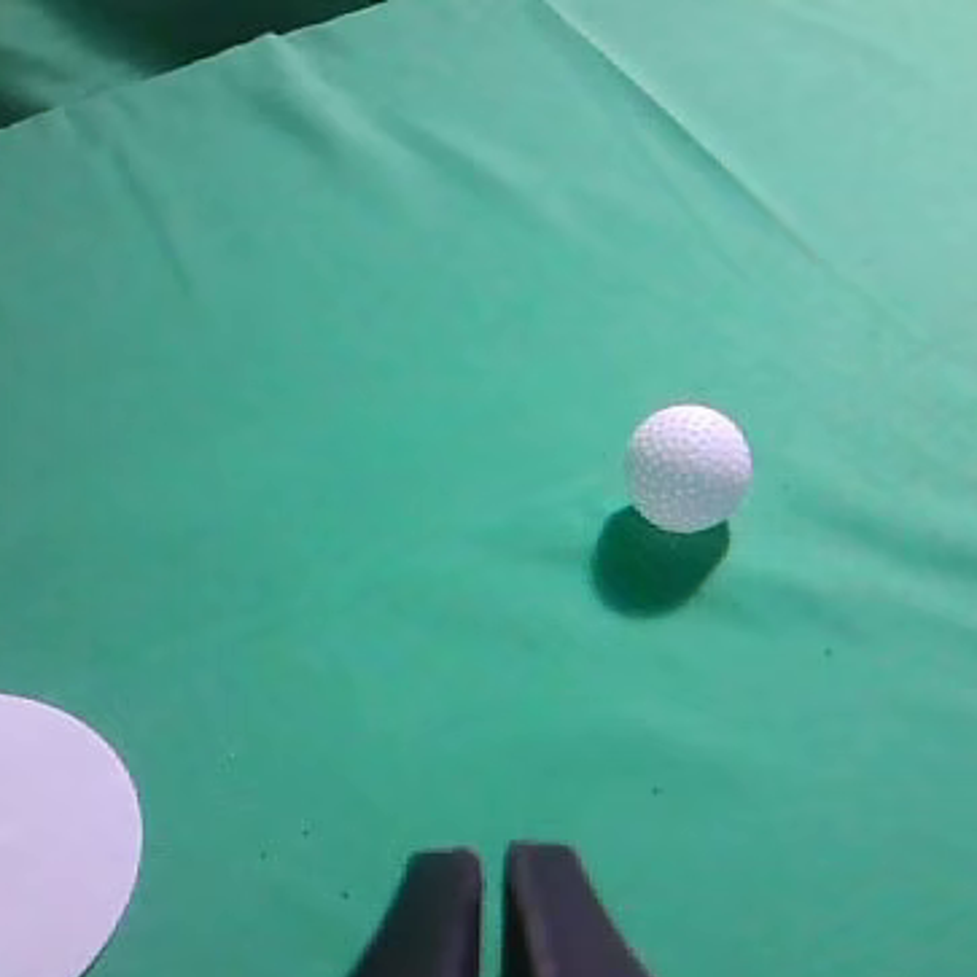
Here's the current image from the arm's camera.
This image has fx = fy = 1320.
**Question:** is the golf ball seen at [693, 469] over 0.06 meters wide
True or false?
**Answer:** false

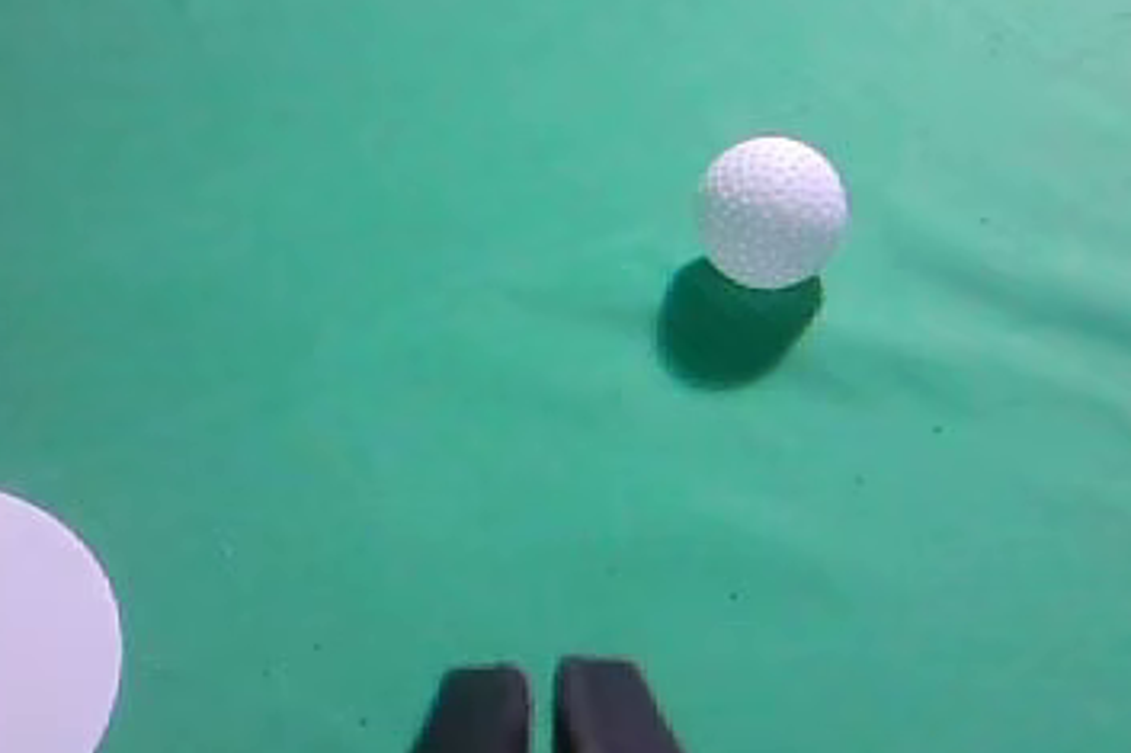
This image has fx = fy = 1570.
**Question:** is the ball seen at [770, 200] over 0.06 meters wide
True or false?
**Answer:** false

